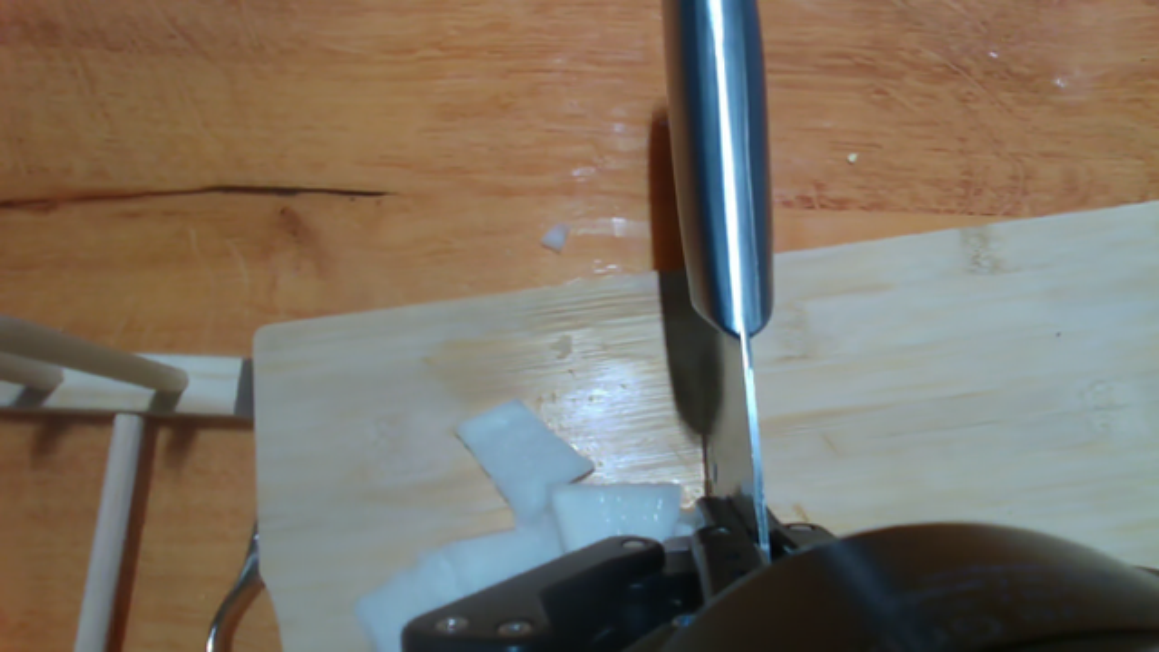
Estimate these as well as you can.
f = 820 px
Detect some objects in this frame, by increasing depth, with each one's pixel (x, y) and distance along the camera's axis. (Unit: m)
white vegetable piece: [585, 515], 0.235 m
white vegetable piece: [455, 571], 0.241 m
white vegetable piece: [522, 457], 0.254 m
wooden cutting board: [998, 373], 0.257 m
wooden rack: [42, 368], 0.262 m
metal wire utensil: [249, 584], 0.268 m

